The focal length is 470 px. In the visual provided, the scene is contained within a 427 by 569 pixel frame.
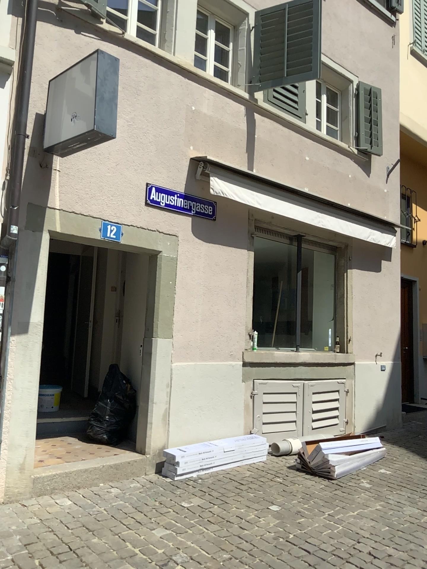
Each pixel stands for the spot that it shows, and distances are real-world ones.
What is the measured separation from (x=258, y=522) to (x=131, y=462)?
1.45 metres

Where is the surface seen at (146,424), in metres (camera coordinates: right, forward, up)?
(-0.66, 4.61, -1.38)

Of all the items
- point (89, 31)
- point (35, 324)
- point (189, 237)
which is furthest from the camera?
point (189, 237)

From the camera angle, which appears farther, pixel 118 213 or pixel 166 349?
pixel 166 349

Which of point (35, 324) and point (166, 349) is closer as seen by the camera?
point (35, 324)

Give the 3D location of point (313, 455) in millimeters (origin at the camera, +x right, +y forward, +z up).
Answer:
(962, 4598, -1678)

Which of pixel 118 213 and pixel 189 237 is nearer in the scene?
pixel 118 213

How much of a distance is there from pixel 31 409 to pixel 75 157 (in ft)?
6.82

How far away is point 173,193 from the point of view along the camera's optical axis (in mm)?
4715

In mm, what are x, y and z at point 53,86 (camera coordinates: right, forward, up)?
(-1249, 3676, 1523)

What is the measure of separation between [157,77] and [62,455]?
3.69 m

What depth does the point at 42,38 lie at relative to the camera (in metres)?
3.92

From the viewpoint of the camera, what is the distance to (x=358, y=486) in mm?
4324

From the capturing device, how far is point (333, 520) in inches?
141

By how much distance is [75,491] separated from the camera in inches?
150

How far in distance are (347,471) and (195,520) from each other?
6.33ft

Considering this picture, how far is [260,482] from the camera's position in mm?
4305

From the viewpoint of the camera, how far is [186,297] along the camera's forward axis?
4.82m

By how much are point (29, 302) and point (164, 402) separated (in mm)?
1655

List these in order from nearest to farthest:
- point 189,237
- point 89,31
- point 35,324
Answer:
1. point 35,324
2. point 89,31
3. point 189,237

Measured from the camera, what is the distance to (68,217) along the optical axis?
4023 mm

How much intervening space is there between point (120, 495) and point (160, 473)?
62 centimetres

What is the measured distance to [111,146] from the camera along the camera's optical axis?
429 cm
